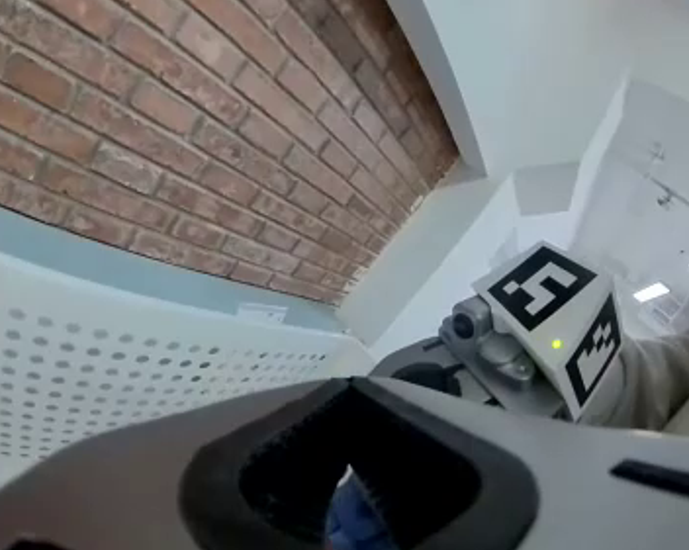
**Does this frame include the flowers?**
No

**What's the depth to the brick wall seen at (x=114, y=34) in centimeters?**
26.7 centimetres

